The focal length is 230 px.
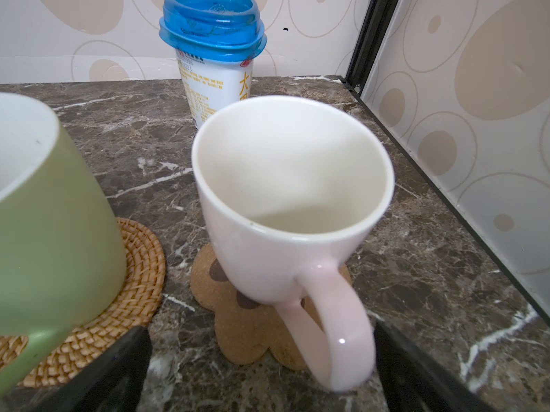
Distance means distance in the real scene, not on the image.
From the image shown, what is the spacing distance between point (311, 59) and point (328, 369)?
0.459 metres

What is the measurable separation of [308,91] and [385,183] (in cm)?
31.5

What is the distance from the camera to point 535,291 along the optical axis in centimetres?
25.4

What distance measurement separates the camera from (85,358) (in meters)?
0.129

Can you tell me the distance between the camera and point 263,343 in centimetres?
14.7

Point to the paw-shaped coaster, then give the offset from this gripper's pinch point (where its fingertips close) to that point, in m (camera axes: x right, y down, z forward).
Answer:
(246,335), offset (-0.013, 0.027, 0.052)

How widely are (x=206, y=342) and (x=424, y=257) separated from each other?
185 millimetres

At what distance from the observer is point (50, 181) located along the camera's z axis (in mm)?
79

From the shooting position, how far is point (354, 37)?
0.414 metres

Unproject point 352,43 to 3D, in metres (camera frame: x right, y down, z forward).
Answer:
(0.137, -0.270, 0.419)

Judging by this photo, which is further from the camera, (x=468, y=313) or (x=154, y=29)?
(x=154, y=29)

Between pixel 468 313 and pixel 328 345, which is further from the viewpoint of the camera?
pixel 468 313

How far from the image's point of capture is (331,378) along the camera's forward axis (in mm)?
71

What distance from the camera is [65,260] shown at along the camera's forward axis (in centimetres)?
9.3

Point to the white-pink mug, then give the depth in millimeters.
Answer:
(254, 256), 84 millimeters

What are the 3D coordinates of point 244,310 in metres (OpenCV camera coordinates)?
(-0.021, 0.066, 0.156)

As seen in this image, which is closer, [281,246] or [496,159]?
[281,246]

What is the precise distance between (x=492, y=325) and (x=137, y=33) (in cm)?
50.5

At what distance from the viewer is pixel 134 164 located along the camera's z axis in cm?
23.0
